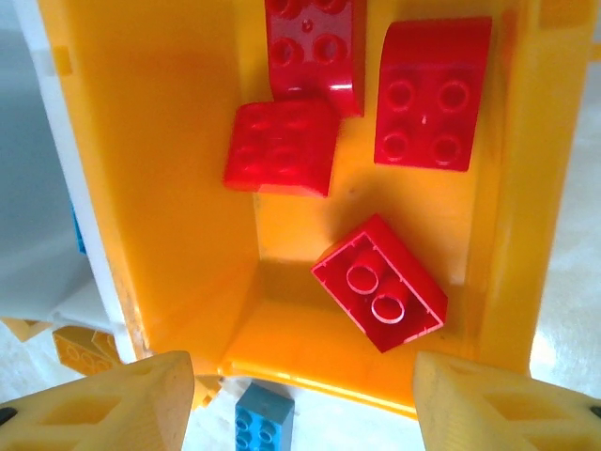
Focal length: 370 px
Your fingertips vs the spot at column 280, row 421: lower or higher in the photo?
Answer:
higher
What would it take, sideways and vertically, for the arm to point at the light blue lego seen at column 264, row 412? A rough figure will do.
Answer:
2 centimeters to the left / 12 centimeters down
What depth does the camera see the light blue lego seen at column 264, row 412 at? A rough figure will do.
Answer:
22 centimeters
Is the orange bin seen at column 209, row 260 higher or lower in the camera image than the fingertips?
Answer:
higher
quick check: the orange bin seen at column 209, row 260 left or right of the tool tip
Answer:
left
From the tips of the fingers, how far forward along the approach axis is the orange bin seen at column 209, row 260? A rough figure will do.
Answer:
6 centimeters
